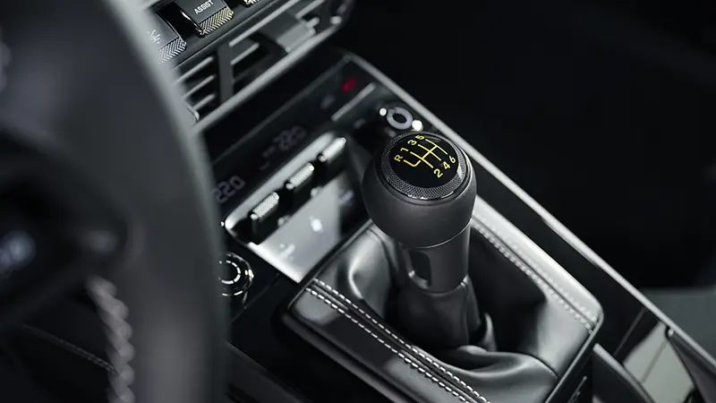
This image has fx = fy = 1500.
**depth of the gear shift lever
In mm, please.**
roughly 702 mm

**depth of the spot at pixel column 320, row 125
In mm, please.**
roughly 881 mm

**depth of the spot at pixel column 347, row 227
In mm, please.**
roughly 845 mm

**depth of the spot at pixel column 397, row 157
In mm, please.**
roughly 711 mm

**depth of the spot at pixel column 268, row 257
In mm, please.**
roughly 816 mm

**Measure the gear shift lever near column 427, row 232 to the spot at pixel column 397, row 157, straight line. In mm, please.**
roughly 39 mm

